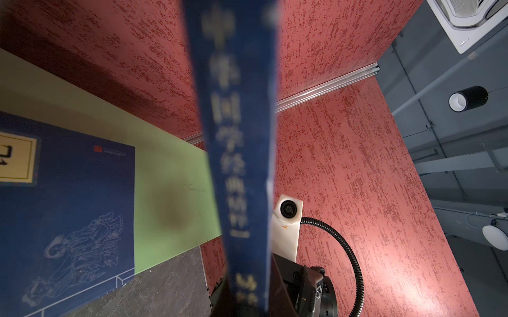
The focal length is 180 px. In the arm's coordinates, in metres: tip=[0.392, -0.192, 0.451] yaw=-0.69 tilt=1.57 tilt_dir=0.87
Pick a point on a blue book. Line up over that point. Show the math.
Blue book: pixel (67, 172)
Going straight down, the gripper lands at: (55, 312)
Error right in the image ≈ -0.067 m (measured parallel to the ground, though from here the point appears right of the landing spot)
Error up in the image ≈ 0.060 m
Image right, in the arm's axes = (cos(yaw), sin(yaw)) = (cos(-0.69), sin(-0.69)) = (0.771, -0.637)
Image up, in the arm's axes = (-sin(yaw), cos(yaw)) = (0.637, 0.771)
Move = error right · image right + error up · image up = -0.067 · (0.771, -0.637) + 0.060 · (0.637, 0.771) = (-0.013, 0.089) m
Goal = tip + move = (0.392, -0.192) + (-0.013, 0.089) = (0.379, -0.103) m
Length of the move = √((-0.013)² + 0.089²) = 0.090 m
Lined up to begin with (within 0.02 m)? 0.090 ≥ 0.02, so no
